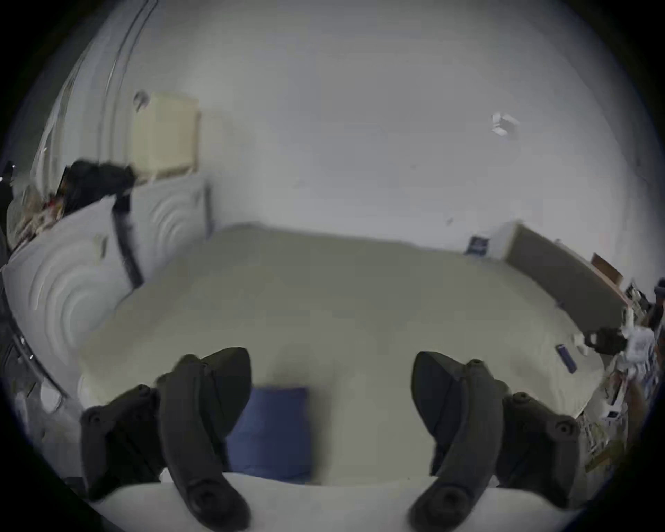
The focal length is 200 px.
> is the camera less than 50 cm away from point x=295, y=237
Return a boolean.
False
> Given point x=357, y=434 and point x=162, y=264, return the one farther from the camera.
Point x=162, y=264
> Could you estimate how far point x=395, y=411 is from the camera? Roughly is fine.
31 cm
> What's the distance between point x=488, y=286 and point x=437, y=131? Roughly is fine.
92 cm
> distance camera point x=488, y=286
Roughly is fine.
81 cm
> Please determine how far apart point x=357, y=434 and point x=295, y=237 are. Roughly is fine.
96 cm
